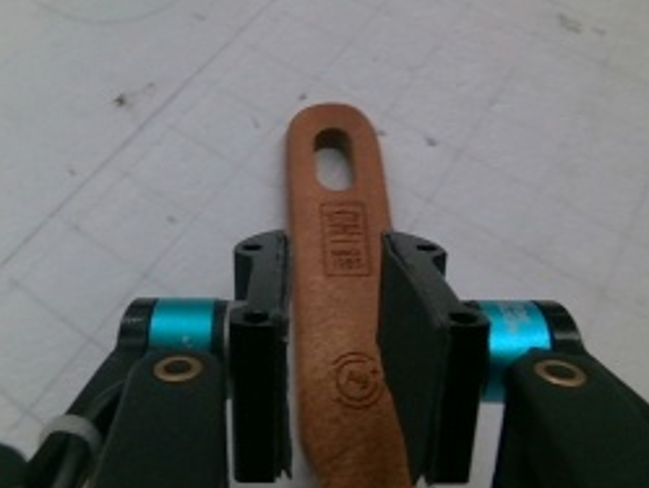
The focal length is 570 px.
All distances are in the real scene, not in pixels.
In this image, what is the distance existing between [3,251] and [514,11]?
0.173m

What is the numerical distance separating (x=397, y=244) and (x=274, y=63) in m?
0.094

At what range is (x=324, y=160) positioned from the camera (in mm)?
155

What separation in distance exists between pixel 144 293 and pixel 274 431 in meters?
0.066

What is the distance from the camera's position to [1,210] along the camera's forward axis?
136 millimetres

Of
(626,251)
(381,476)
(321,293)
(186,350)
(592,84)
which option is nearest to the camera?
(186,350)

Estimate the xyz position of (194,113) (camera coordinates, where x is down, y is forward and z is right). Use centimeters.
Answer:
(-3.7, 15.8, -3.7)

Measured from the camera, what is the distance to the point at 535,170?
0.525 ft

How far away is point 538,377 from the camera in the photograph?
6.9 centimetres

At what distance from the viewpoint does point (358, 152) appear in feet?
0.497

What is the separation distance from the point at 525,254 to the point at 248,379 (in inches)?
3.76

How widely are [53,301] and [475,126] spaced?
4.82 inches

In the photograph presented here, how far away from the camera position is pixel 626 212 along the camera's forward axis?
15.6cm

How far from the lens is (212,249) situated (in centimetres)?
13.7

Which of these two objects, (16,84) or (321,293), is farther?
(16,84)

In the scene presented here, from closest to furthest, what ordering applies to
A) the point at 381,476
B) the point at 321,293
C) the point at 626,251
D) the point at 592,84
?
the point at 381,476, the point at 321,293, the point at 626,251, the point at 592,84

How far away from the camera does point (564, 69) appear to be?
0.182 m

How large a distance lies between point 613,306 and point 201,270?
99 millimetres

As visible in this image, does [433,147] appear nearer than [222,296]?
No

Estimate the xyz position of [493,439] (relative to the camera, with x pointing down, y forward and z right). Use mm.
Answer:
(35, 103, 30)

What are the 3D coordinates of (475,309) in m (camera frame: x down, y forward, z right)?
(0.010, 0.086, 0.022)

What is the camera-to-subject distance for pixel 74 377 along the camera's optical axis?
118 millimetres

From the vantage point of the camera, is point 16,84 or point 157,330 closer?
point 157,330
